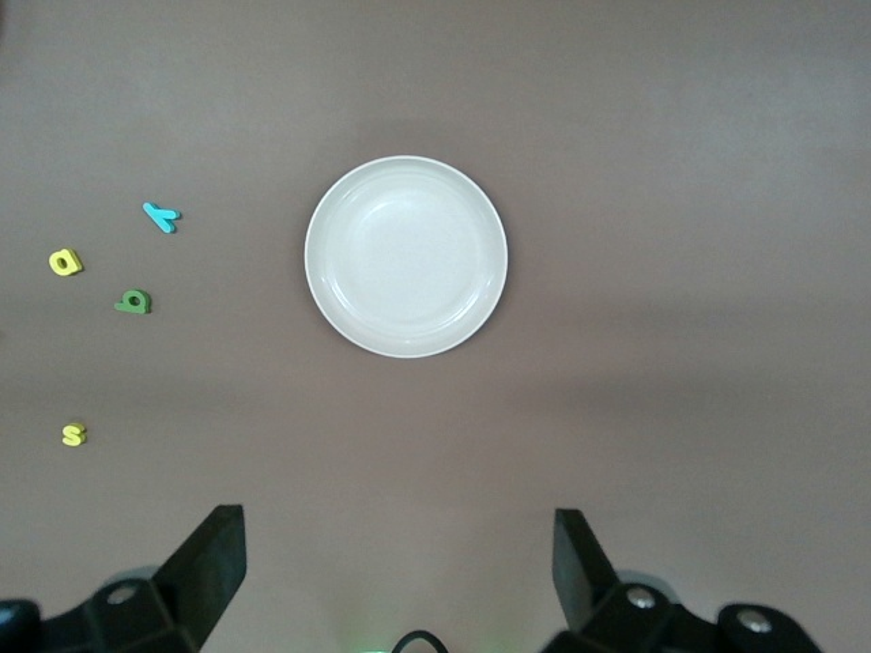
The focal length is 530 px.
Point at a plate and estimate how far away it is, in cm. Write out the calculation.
Pixel: (406, 248)
Edge pixels: (305, 257), (506, 257)
Span in the image = 506 - 305 = 201 px
Actual span ≈ 19.7 cm
Depth = focal length · actual span / span in the image = 530 · 19.7 / 201 = 51.9 cm
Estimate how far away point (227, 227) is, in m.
0.532
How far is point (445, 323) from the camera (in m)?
0.544
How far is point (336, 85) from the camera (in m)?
0.496
